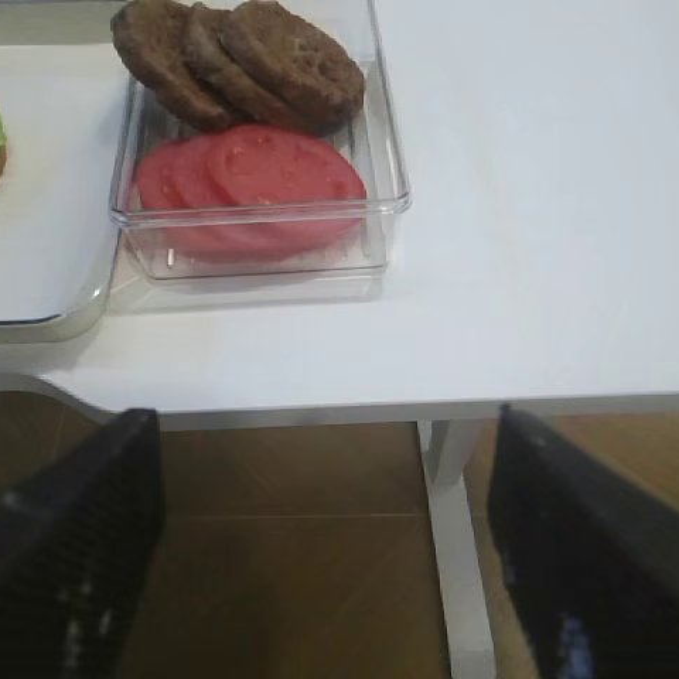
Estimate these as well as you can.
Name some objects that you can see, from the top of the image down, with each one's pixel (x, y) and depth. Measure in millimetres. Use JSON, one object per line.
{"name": "brown burger patty", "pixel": [147, 34], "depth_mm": 352}
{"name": "brown burger patty", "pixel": [290, 57], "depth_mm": 377}
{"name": "brown burger patty", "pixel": [205, 57], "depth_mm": 356}
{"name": "clear plastic container", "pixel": [369, 142], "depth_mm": 391}
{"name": "red tomato slice", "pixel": [253, 164], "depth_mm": 346}

